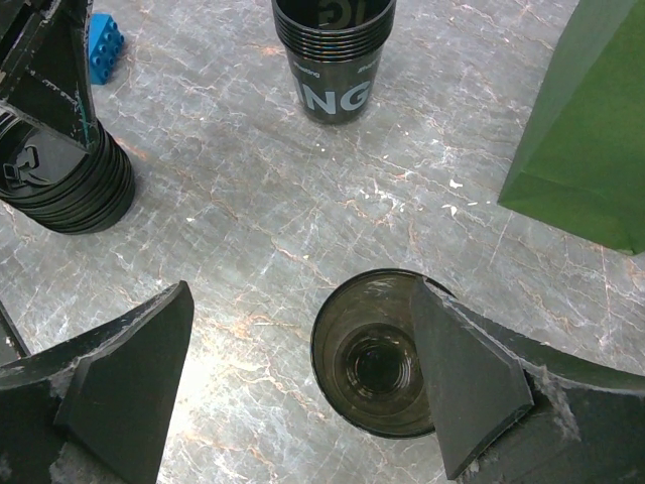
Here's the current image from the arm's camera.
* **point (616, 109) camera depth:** 24.3 centimeters
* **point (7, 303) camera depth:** 34.3 centimeters
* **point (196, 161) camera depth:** 39.1 centimeters
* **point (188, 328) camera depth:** 14.0 centimeters
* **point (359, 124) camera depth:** 40.3 centimeters
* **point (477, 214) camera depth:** 36.4 centimeters
